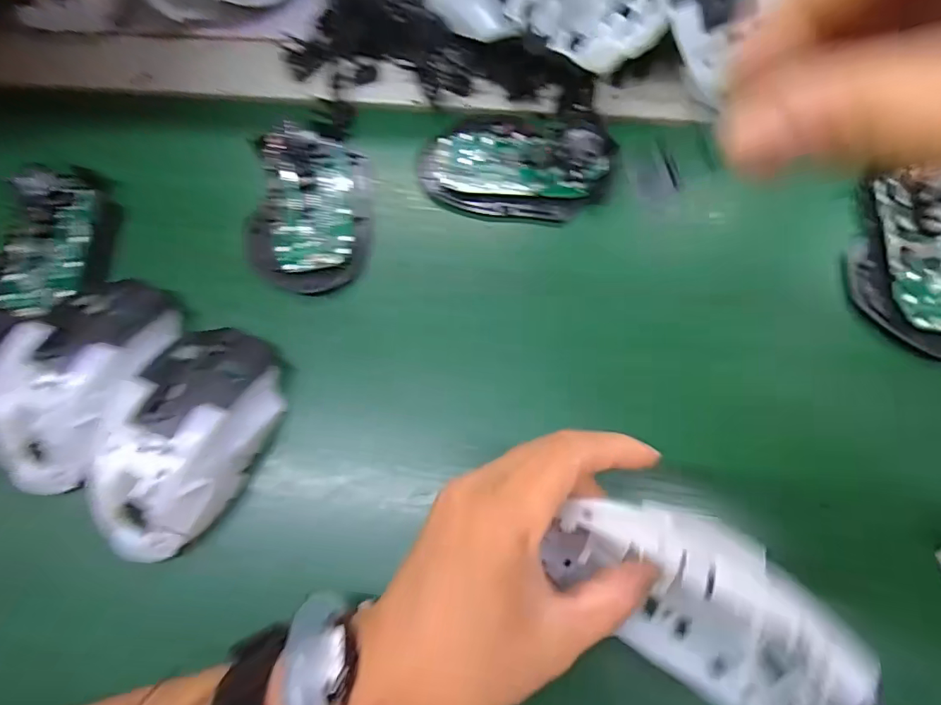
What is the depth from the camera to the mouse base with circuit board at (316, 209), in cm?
28.8
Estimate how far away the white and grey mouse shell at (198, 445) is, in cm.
22.9
